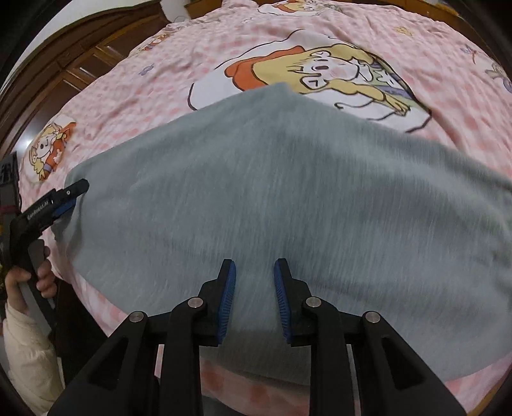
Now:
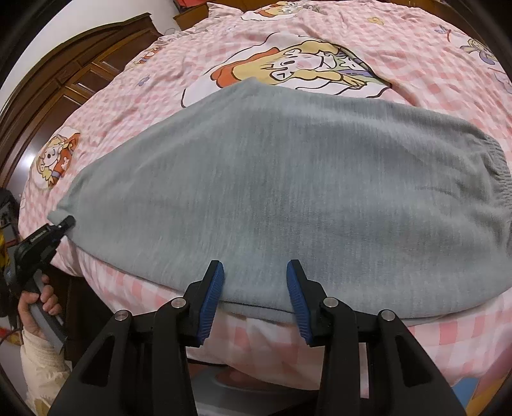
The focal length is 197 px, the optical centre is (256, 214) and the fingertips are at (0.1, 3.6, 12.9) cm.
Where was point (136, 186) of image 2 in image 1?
[132, 208]
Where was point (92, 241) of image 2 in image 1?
[81, 258]
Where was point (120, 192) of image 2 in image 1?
[112, 212]
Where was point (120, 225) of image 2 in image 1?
[114, 252]
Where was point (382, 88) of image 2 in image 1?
[425, 118]
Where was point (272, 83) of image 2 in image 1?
[304, 92]
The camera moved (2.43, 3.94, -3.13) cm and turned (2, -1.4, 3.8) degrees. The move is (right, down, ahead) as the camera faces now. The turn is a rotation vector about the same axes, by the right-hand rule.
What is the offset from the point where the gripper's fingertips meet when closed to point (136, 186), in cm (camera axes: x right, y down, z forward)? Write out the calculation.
Same point in image 1: (132, 208)
Lens distortion: too large to triangulate
Depth by eye ≈ 19.3 cm
Right of the camera ≈ -13.6 cm
Down from the camera ≈ -3.2 cm
Offset = (right, down, depth) − fingertips = (-13.6, -3.2, 19.3) − (0.1, 3.6, 12.9) = (-13.7, -6.8, 6.4) cm
Is that point where the fingertips would close? no
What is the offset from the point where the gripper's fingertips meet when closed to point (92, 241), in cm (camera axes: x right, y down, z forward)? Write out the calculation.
Same point in image 1: (81, 258)
Lens distortion: too large to triangulate
Depth by eye ≈ 21.0 cm
Right of the camera ≈ -23.8 cm
Down from the camera ≈ 3.9 cm
Offset = (right, down, depth) − fingertips = (-23.8, 3.9, 21.0) − (0.1, 3.6, 12.9) = (-23.9, 0.3, 8.1) cm
Is that point where the fingertips would close? no
